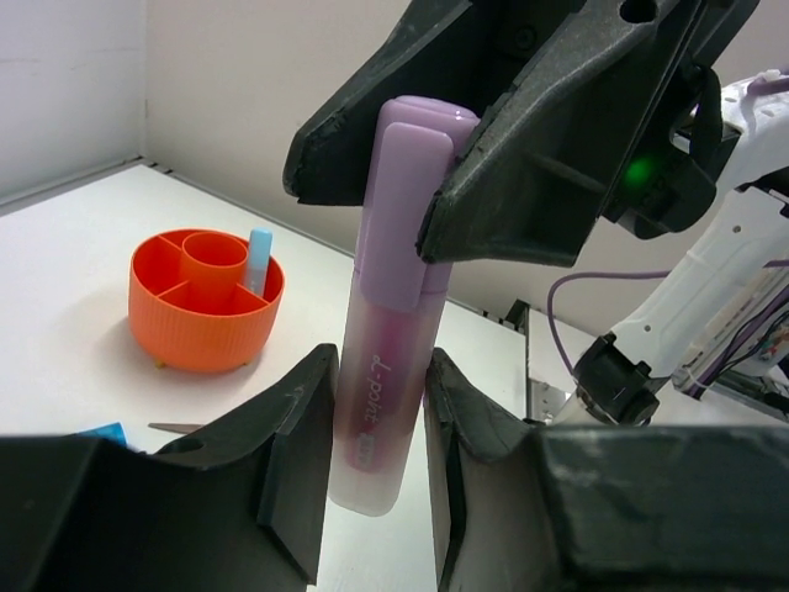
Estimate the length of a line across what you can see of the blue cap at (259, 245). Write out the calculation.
Real span: about 4.3 cm
Endpoints: (258, 268), (261, 229)
Apparent span = sqrt((261 - 258)^2 + (268 - 229)^2) = 39 px
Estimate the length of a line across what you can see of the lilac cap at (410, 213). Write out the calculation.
Real span: about 4.6 cm
Endpoints: (393, 309), (432, 100)
Apparent span = sqrt((432 - 393)^2 + (309 - 100)^2) = 213 px
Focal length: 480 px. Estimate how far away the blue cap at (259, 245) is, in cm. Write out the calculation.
Distance = focal length * real span / apparent span = 480 * 4.3 / 39 = 52.9 cm
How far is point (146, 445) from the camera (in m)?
0.41
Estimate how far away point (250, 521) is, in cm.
6.2
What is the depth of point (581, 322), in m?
0.86
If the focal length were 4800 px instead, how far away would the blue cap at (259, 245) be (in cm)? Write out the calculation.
Distance = focal length * real span / apparent span = 4800 * 4.3 / 39 = 529.2 cm
